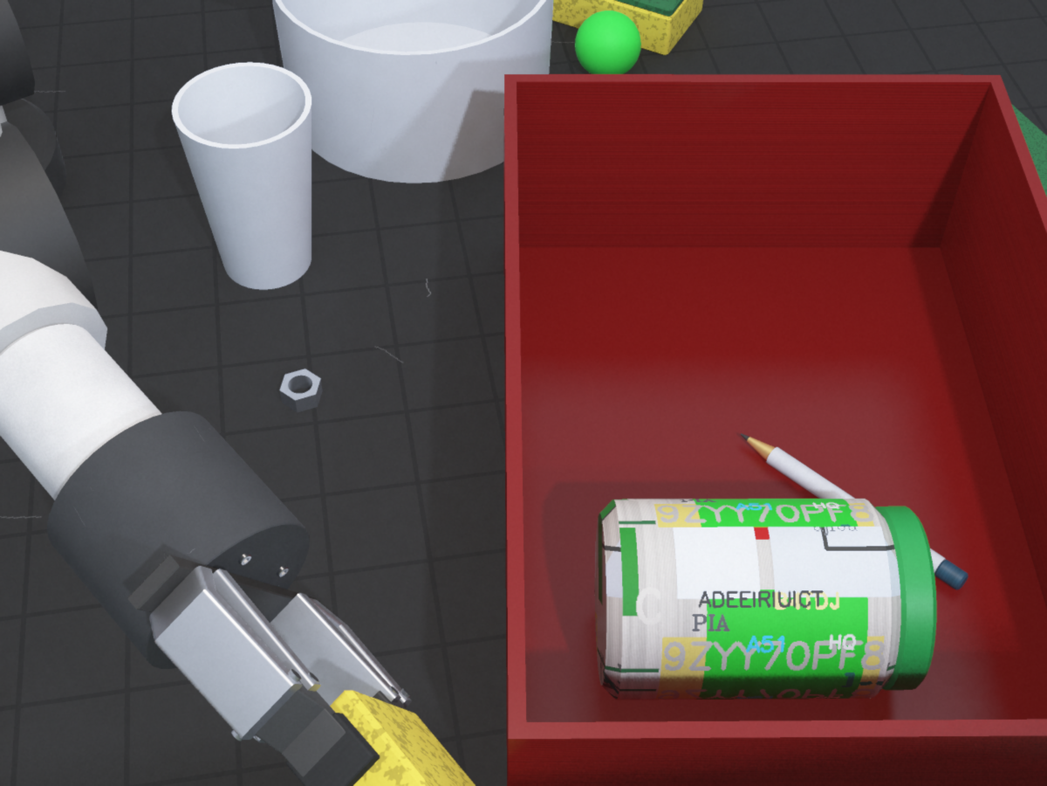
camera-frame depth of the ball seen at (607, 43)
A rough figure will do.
91 cm

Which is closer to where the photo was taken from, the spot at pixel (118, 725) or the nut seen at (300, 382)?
the spot at pixel (118, 725)

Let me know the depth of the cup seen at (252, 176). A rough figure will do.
74 cm

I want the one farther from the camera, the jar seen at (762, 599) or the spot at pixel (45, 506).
the spot at pixel (45, 506)

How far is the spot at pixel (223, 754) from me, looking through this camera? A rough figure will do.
63 cm

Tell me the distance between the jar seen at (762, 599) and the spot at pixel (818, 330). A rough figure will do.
25 cm

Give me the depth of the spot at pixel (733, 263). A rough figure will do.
83 cm

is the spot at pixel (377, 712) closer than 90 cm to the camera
yes

